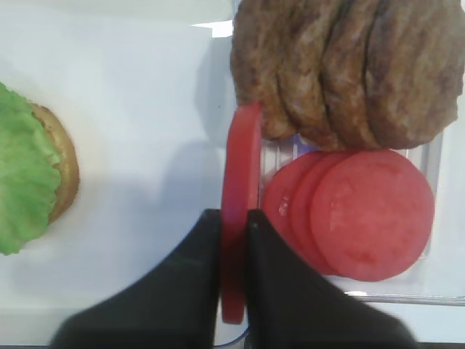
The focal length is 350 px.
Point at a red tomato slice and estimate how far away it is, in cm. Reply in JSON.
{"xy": [372, 210], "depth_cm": 21.2}
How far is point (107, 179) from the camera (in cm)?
24.9
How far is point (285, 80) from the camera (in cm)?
17.1
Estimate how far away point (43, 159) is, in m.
0.22
